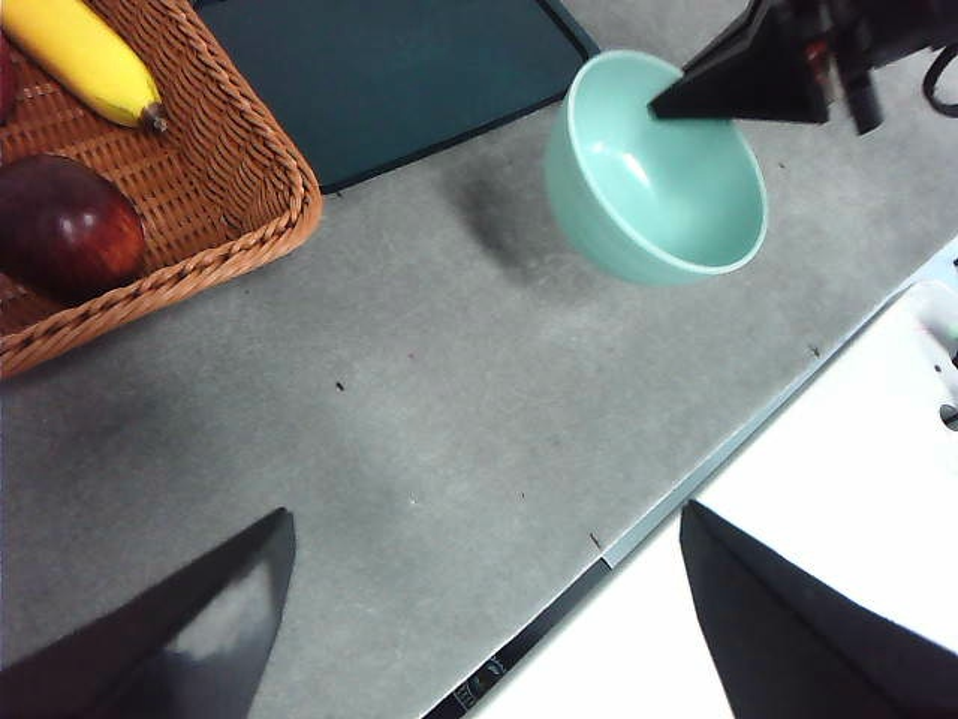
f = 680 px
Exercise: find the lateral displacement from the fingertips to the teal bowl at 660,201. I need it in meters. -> Right: 0.099 m
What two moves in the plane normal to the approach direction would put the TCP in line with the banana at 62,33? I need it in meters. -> Left: 0.211 m; up: 0.105 m
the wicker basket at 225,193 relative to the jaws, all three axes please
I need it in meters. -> Left: 0.139 m; up: 0.028 m; forward: 0.259 m
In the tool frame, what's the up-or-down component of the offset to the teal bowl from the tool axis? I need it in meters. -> Up: 0.019 m
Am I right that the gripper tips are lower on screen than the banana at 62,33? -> Yes
